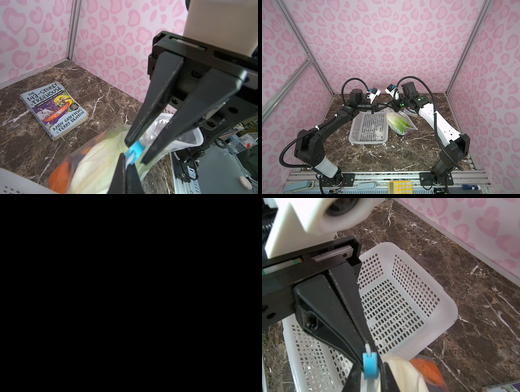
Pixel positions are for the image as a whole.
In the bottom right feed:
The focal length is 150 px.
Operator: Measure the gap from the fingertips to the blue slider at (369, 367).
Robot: 0.004 metres
